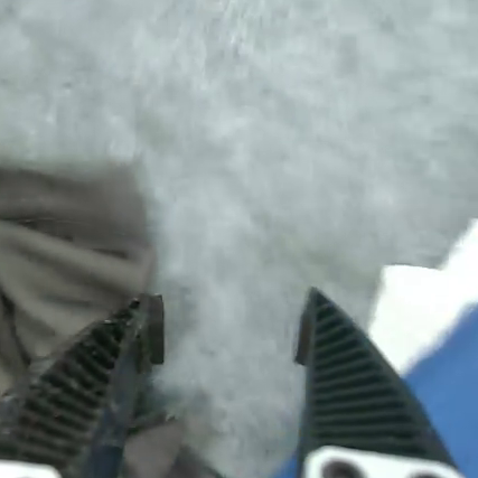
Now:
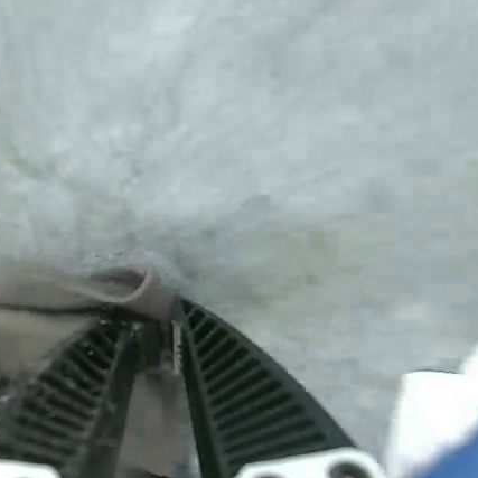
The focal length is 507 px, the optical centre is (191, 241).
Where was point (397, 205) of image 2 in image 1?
[384, 66]
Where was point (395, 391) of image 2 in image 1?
[374, 285]
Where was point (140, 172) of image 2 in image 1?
[110, 14]
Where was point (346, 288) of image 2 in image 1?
[326, 164]
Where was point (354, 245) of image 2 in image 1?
[336, 113]
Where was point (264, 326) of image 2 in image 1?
[238, 207]
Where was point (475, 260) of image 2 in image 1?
[461, 135]
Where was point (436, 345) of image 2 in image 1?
[416, 234]
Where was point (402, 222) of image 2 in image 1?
[388, 86]
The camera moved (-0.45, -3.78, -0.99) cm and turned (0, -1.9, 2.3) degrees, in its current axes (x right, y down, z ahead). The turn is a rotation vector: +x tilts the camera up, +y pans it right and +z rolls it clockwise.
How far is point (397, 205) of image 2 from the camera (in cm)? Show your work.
Match in image 1: (384, 66)
Lens distortion: small
Corrected for the turn = (384, 66) rotated by (0, 1.9, -2.3) degrees = (396, 56)
Disparity in y = 56 - 205 = -149 px
Pixels from centre = 56 - 241 = -185 px
Depth = (focal length * move down - pixels from centre * move ahead) / disparity = (507 * (-3.78) - (-185) * (-0.99)) / (-149) = (-1916.46 - 183.15) / (-149) = -2099.61 / (-149) = 14.1 cm
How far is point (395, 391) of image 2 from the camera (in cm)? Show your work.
Match in image 1: (374, 285)
Lens distortion: small
Corrected for the turn = (374, 285) rotated by (0, 1.9, -2.3) degrees = (395, 278)
Disparity in y = 278 - 391 = -113 px
Pixels from centre = 278 - 241 = 37 px
Depth = (focal length * move down - pixels from centre * move ahead) / disparity = (507 * (-3.78) - 37 * (-0.99)) / (-113) = (-1916.46 - (-36.63)) / (-113) = -1879.83 / (-113) = 16.6 cm
